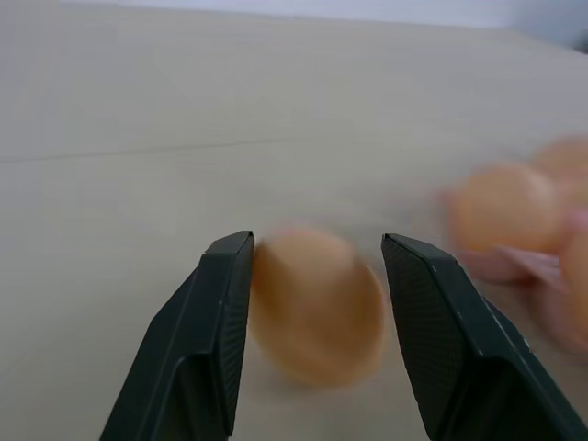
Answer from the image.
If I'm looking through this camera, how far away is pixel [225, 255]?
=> The depth is 0.08 m.
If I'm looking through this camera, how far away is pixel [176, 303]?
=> The depth is 0.07 m.
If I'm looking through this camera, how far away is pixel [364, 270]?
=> The depth is 0.10 m.
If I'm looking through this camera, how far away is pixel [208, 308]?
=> The depth is 0.07 m.
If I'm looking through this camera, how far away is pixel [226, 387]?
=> The depth is 0.06 m.
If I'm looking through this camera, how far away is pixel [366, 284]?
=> The depth is 0.10 m.
